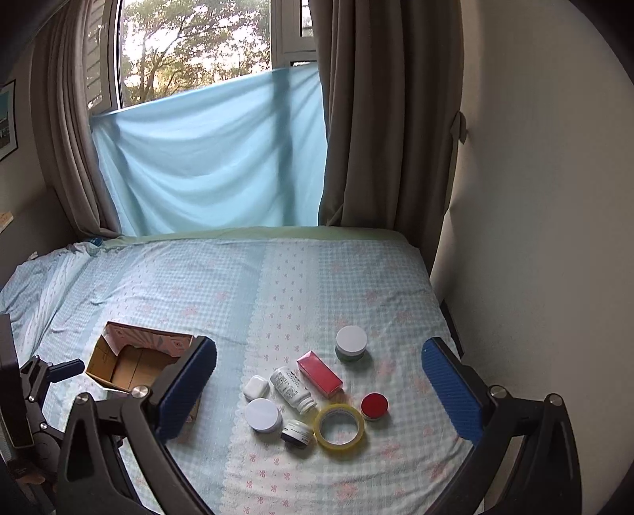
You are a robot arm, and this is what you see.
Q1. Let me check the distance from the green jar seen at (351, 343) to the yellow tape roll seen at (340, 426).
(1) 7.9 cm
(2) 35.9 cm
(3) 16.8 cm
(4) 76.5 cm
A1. 3

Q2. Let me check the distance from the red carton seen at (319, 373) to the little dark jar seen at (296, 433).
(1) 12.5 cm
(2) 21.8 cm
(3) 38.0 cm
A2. 1

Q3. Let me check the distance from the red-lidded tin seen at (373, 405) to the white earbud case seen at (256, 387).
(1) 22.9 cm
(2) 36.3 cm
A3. 1

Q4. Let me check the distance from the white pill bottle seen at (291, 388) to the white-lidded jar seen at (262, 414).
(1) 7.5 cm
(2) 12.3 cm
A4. 1

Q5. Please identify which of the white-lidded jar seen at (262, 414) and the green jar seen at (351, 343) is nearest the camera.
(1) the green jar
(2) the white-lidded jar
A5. 2

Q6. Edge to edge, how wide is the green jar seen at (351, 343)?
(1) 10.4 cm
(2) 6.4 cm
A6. 2

